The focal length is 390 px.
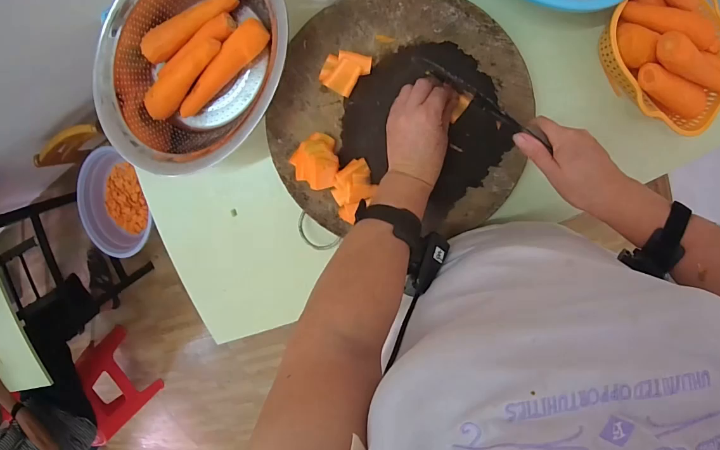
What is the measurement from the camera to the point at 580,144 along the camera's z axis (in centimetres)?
33.3

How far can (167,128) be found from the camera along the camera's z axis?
19.99 inches

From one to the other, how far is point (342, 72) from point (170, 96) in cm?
24.4

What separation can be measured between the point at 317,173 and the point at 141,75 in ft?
1.075

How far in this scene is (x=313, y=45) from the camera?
44.9cm

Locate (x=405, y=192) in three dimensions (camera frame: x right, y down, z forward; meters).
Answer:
(0.048, -0.034, 0.407)

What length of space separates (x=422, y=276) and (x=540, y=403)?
24.5 cm

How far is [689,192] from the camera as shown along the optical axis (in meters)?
0.830

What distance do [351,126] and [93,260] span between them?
1.402 metres

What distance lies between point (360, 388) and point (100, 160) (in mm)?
1060

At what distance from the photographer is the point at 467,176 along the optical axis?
1.556 feet

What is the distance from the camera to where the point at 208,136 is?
523 millimetres

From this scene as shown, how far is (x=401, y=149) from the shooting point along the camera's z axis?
0.426 m

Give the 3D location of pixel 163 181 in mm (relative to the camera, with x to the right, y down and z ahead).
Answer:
(-316, -61, 558)

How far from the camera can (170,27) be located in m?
0.448

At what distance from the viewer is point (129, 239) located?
1038 mm

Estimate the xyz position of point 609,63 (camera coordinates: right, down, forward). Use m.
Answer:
(0.335, -0.221, 0.416)

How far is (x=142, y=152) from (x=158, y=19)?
0.680 ft
